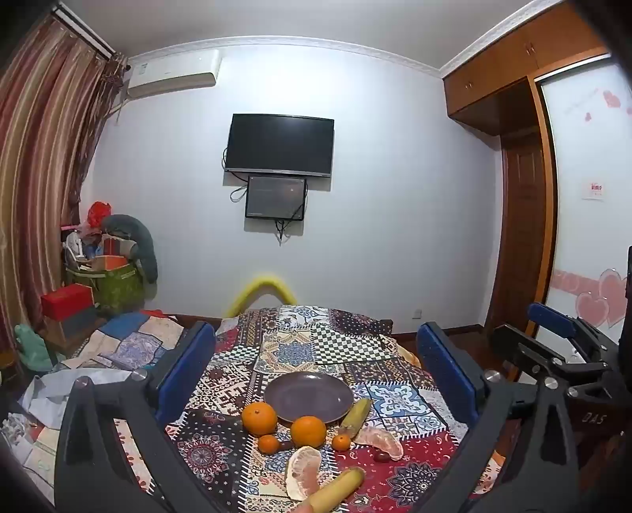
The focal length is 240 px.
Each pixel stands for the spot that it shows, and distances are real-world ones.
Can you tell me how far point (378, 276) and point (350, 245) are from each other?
335 mm

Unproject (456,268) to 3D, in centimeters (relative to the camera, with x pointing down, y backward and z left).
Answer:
(13.1, -192.7, -126.0)

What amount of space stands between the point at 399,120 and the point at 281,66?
1050mm

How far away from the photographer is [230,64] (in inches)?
55.91

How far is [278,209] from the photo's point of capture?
5.189 feet

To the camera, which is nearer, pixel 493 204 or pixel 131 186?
pixel 131 186

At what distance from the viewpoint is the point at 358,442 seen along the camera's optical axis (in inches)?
13.31

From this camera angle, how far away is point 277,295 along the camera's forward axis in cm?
172.7

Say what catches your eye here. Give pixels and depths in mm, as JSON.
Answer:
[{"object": "purple plate", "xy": [309, 397], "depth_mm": 480}, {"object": "small dark fruit", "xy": [381, 457], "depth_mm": 285}, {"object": "table", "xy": [344, 347], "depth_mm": 735}]

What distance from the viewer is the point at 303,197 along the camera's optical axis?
159.2 centimetres

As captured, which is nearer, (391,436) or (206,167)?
(391,436)

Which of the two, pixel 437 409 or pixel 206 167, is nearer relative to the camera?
pixel 437 409

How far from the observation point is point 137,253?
1.395 meters

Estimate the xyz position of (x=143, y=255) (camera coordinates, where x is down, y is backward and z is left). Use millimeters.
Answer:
(5, -1430, 1246)

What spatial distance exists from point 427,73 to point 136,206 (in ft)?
9.185

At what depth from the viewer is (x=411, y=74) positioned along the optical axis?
1.615m

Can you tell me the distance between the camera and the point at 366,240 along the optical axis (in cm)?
176.9

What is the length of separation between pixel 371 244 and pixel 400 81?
1.469 metres
